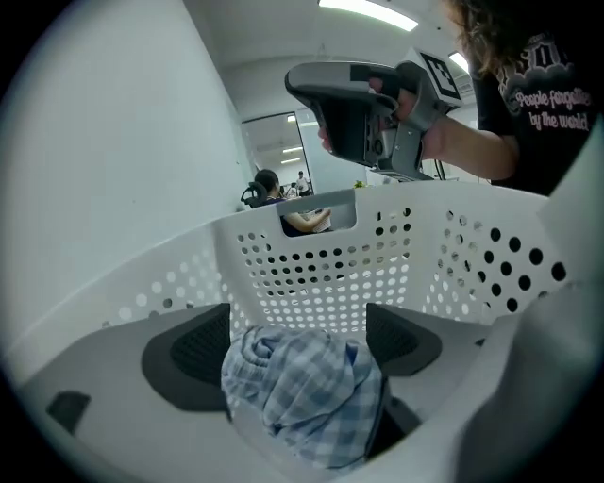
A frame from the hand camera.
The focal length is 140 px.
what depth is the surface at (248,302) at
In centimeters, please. 21.0
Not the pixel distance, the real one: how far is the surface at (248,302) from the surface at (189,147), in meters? 0.723
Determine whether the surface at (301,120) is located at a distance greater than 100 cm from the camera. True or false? True.
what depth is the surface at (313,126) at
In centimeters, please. 218.6
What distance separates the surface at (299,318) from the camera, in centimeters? 21.0
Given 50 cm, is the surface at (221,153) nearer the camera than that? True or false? False.
